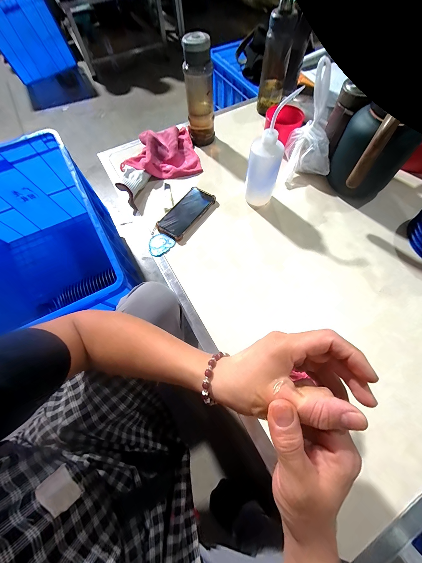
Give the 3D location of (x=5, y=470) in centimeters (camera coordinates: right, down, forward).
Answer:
(-18.5, 17.1, 19.2)

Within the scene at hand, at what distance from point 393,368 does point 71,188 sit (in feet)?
3.923

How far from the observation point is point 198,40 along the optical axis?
0.481 m

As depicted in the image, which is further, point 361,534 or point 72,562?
point 361,534

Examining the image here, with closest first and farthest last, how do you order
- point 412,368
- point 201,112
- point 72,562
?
point 72,562, point 412,368, point 201,112

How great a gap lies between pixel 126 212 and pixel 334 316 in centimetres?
108.8

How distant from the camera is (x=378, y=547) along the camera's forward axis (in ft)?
0.948

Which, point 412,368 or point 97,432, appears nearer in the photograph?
point 97,432

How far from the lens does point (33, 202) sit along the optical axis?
89.4 cm

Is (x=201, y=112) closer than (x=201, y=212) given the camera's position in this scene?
No

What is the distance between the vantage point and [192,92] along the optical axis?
56.0cm

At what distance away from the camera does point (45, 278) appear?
1.215m

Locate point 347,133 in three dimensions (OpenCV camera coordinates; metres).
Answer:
(0.317, -0.342, 0.493)

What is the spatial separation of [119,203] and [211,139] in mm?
675

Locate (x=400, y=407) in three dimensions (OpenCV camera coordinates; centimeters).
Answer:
(31.3, 20.9, 35.2)

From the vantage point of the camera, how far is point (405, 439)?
33.4 centimetres

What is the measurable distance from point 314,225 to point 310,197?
9.9 centimetres

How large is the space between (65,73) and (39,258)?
5.455 ft

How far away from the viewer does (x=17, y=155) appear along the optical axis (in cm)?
69.5

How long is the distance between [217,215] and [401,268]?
43.1cm

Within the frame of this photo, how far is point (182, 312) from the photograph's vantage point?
426 millimetres

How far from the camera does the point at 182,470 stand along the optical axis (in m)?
0.382

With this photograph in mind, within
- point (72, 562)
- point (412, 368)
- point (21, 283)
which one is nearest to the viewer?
point (72, 562)
